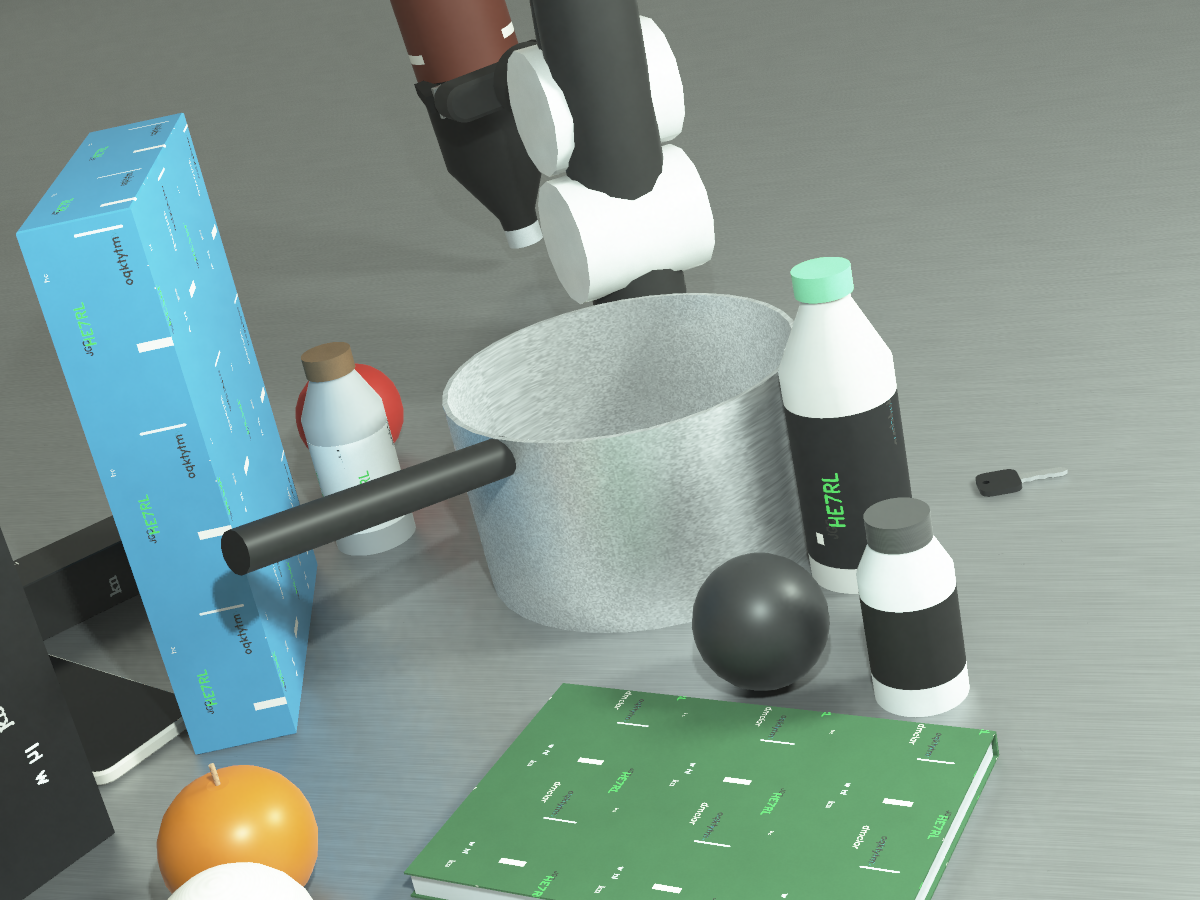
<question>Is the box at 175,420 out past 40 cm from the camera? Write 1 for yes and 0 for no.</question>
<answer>1</answer>
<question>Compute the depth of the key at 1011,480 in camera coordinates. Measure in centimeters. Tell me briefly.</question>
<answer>101.6 cm, roughly.</answer>
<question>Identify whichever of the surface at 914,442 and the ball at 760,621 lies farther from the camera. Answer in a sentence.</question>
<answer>The surface at 914,442 lies farther out.</answer>
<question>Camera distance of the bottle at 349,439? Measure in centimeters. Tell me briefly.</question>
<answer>Estimated at 106.7 cm.</answer>
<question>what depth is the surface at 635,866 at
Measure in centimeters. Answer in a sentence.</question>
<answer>The depth is 75.1 cm.</answer>
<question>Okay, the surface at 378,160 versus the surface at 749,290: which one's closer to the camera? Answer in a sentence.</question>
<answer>It's the surface at 749,290.</answer>
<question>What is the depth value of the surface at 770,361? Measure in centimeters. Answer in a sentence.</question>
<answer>It's about 104.3 cm away.</answer>
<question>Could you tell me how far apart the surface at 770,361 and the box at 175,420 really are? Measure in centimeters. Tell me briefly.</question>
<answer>Approximately 35.8 cm.</answer>
